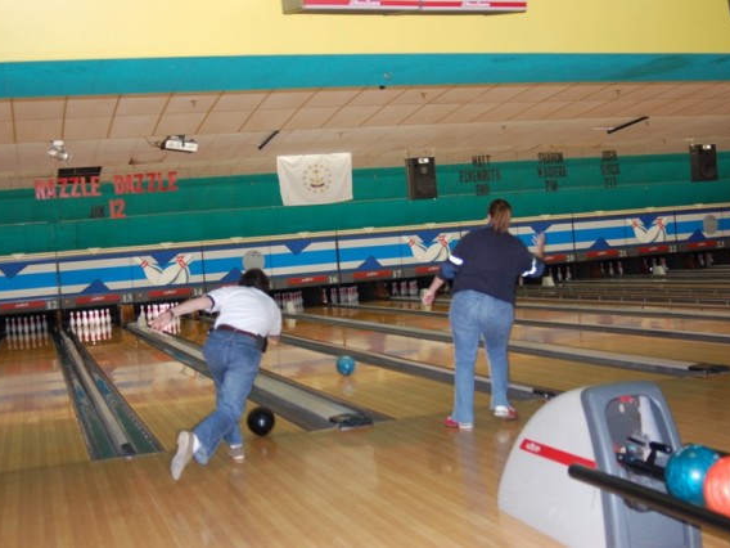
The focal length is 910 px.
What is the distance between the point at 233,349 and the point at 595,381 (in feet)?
9.71

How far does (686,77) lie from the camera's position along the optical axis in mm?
6322

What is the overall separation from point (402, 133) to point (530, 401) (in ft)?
16.9

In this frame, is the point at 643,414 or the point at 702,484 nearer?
the point at 702,484

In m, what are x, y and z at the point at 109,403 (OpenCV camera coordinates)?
(-1.84, 0.93, 6.58)

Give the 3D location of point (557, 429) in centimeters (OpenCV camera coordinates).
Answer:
(62, 50, 294)

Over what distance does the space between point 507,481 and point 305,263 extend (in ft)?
35.3

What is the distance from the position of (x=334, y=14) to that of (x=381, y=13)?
0.94 feet

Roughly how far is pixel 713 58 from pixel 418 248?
353 inches

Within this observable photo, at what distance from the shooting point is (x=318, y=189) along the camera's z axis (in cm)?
1130

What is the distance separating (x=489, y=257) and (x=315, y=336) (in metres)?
5.82

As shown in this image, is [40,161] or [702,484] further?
[40,161]

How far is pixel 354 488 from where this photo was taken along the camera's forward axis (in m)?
3.72

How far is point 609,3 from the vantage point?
528 cm

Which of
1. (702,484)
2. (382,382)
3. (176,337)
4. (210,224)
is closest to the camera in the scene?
(702,484)

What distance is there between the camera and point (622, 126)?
1117cm

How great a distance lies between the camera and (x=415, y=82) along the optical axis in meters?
5.72

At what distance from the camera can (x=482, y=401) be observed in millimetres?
5536

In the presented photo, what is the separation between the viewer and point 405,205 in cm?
1482

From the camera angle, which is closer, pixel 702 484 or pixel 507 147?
pixel 702 484

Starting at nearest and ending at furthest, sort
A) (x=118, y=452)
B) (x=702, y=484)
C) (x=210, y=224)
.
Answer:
(x=702, y=484) → (x=118, y=452) → (x=210, y=224)

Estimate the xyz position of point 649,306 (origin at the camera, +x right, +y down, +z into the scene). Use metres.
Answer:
(3.21, 0.37, 10.22)

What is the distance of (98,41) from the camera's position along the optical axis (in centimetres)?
425
